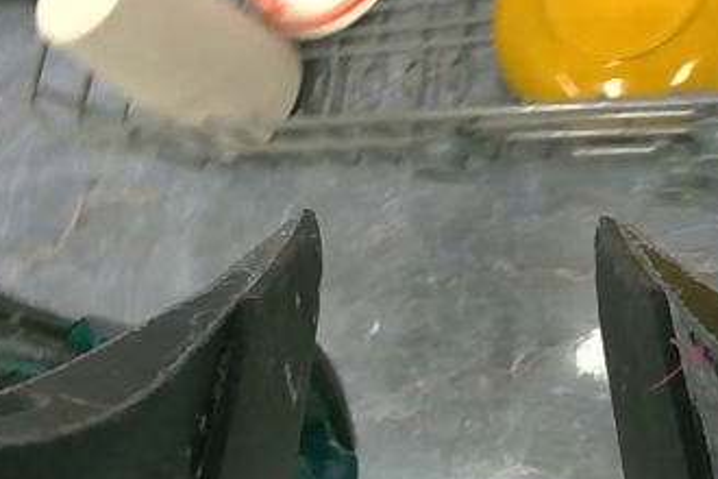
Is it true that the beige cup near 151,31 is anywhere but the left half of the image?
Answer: no
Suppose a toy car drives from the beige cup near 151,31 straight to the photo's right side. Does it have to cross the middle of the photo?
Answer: yes
